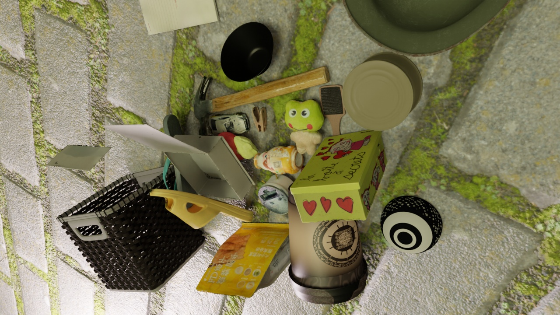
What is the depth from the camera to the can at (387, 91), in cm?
71.5
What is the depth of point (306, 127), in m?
0.810
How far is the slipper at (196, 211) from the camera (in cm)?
95.7
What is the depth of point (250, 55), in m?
0.787
